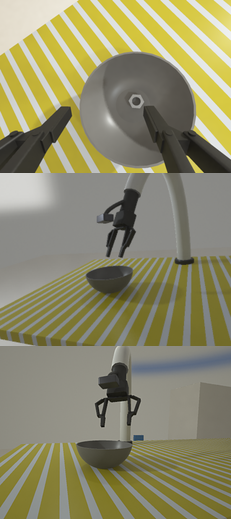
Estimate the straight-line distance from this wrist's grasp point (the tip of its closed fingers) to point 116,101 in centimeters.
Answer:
12.0

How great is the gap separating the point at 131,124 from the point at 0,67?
349 millimetres

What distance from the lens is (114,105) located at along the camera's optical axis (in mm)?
232

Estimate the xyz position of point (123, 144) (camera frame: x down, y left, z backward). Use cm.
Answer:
(10.0, -1.4, -19.3)

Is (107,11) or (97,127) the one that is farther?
(107,11)

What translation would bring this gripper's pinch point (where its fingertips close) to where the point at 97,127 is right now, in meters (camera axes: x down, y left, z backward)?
(0.046, 0.022, -0.082)

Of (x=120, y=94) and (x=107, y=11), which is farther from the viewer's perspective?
(x=107, y=11)

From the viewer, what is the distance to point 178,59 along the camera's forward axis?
0.784 feet

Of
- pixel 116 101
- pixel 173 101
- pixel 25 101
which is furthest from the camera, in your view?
pixel 25 101

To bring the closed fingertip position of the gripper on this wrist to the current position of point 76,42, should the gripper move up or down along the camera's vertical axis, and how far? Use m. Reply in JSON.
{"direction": "up", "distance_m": 0.133}

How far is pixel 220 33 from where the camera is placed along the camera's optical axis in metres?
0.24

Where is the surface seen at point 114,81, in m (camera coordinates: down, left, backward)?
(-0.011, 0.002, -0.227)

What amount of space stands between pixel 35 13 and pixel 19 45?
1312 millimetres

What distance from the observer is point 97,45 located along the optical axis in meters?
0.27

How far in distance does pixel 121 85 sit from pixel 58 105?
0.15 metres

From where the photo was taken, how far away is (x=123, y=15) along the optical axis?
27.2cm

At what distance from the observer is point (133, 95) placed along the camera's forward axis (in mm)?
219

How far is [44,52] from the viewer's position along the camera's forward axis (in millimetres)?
277

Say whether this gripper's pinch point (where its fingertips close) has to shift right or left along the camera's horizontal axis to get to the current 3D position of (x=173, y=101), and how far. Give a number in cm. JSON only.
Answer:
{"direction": "right", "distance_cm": 11.0}

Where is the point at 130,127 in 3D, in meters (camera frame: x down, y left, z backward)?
(0.081, -0.028, -0.220)

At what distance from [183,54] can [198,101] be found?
102 mm

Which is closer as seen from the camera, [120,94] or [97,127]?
[97,127]

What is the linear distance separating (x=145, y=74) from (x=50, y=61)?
0.741 ft

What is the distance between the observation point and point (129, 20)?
0.877 ft

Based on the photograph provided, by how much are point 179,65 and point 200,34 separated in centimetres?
8.4

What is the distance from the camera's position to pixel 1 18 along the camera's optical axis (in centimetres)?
125.8

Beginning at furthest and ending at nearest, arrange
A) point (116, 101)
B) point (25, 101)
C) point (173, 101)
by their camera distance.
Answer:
1. point (25, 101)
2. point (116, 101)
3. point (173, 101)
